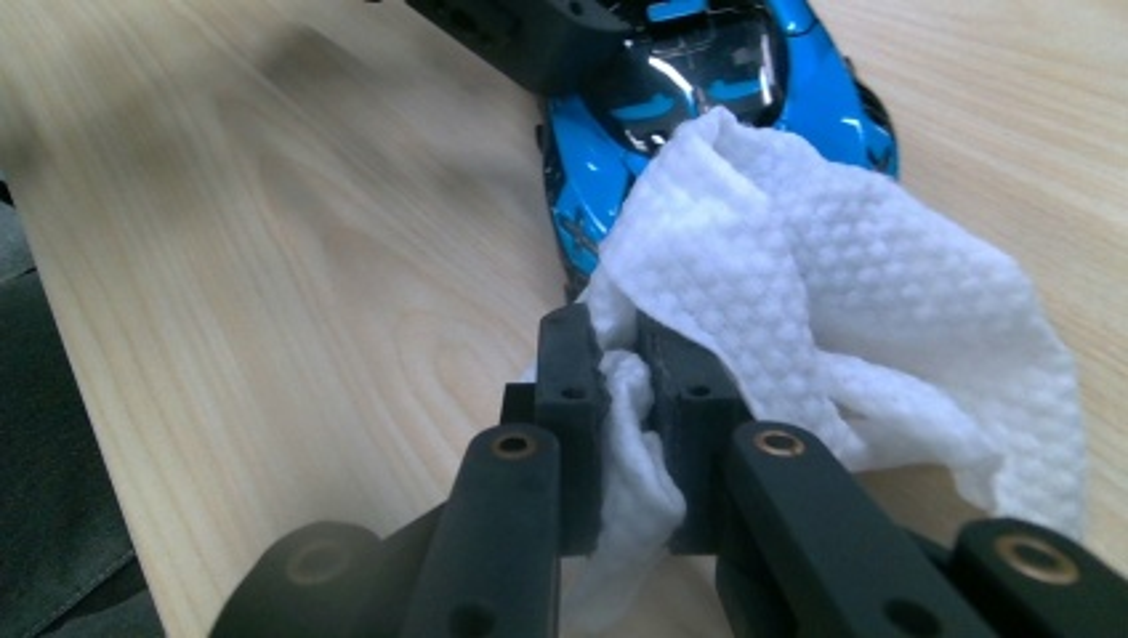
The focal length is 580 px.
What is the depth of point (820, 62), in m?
0.116
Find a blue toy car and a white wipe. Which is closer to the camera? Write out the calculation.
Blue toy car: at (631, 62), depth ≈ 12.0 cm
White wipe: at (868, 317), depth ≈ 8.0 cm
Depths: 8.0 < 12.0
Closer to the camera: white wipe
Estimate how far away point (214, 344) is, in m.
0.142
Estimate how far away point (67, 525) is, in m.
0.242
